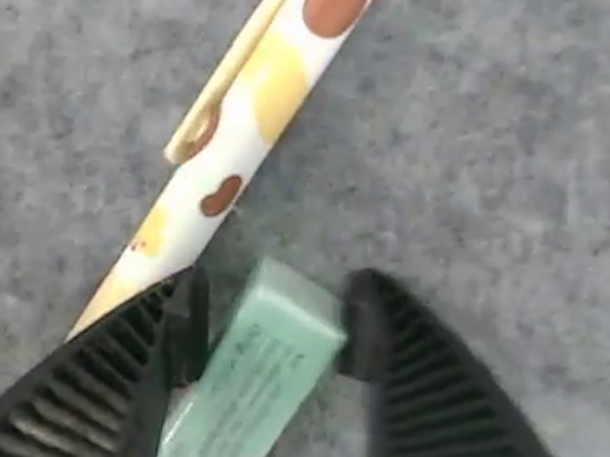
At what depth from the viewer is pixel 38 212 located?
0.417ft

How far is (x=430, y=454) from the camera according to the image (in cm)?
9.1

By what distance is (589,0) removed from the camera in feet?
0.374

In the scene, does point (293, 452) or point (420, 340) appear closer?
point (420, 340)

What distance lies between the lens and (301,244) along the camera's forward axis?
0.409 ft

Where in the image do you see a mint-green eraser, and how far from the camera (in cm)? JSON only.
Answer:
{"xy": [238, 409], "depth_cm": 11.9}

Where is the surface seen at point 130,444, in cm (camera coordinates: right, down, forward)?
(-2.1, 2.6, 9.1)

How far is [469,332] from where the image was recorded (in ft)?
0.411

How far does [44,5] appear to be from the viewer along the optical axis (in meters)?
0.120

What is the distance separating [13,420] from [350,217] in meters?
0.060

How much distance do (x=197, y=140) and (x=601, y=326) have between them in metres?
0.073

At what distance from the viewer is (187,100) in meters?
0.121

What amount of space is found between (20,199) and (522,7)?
9.0 centimetres

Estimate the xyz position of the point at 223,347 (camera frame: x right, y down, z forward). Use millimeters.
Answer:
(-13, 19, 118)

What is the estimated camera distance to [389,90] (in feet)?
0.389
